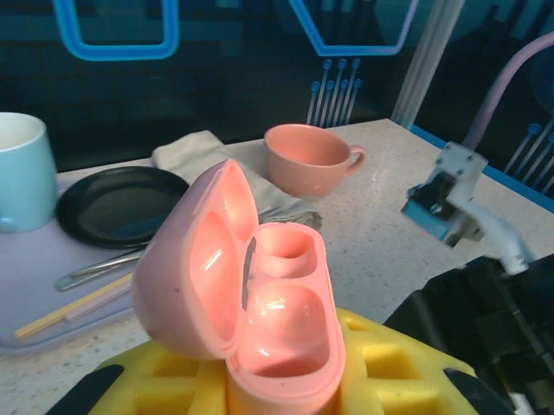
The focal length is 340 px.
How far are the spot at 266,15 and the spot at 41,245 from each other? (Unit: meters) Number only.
0.418
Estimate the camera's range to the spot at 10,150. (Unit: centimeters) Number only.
29.3
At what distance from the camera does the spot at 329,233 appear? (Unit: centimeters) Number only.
43.3
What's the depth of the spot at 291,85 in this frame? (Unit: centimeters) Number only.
58.6
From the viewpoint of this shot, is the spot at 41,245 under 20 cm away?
no
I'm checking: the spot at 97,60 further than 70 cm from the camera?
no
